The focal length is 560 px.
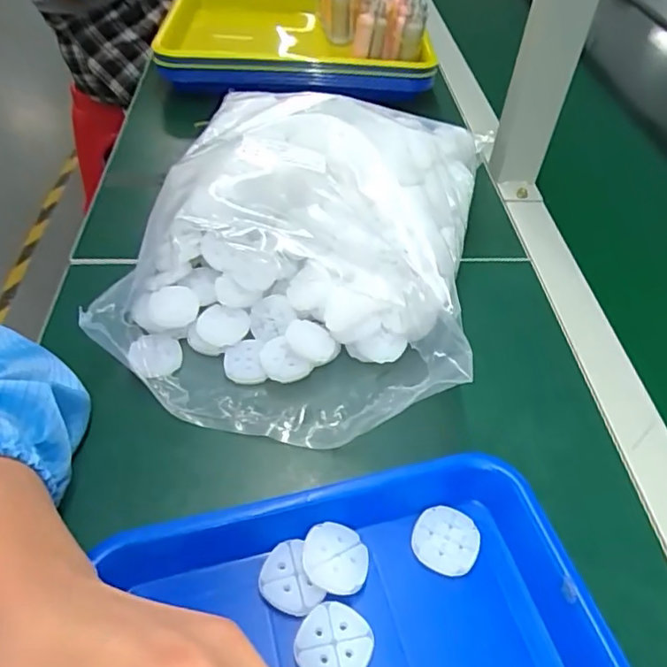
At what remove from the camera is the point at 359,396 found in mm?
381

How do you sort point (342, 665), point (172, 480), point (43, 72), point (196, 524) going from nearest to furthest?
point (342, 665) < point (196, 524) < point (172, 480) < point (43, 72)

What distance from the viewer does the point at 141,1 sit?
116.3cm

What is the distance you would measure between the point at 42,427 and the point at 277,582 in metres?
0.15

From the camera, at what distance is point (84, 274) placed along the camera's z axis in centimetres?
48.0

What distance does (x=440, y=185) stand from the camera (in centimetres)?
46.1

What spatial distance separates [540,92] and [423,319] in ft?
0.89

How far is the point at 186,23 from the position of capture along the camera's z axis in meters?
0.89

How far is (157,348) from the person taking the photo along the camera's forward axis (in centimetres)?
40.1

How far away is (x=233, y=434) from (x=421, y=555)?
13.8 centimetres

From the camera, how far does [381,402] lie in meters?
0.34

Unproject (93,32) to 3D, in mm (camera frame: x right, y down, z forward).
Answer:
(-493, -619, 1147)

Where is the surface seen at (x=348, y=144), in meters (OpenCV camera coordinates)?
(0.011, -0.148, 0.437)

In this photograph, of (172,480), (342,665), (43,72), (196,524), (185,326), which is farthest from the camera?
(43,72)

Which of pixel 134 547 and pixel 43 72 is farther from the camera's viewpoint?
pixel 43 72

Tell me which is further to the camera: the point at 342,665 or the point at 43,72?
the point at 43,72

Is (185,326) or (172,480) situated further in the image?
(185,326)

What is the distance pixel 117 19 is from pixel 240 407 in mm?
1166

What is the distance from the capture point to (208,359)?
1.339ft

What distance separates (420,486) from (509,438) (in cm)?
8.6

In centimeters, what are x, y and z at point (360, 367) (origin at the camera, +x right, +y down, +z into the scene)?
(2.0, 2.5, 40.5)

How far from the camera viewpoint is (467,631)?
0.28 metres

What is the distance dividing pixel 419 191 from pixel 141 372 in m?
0.25
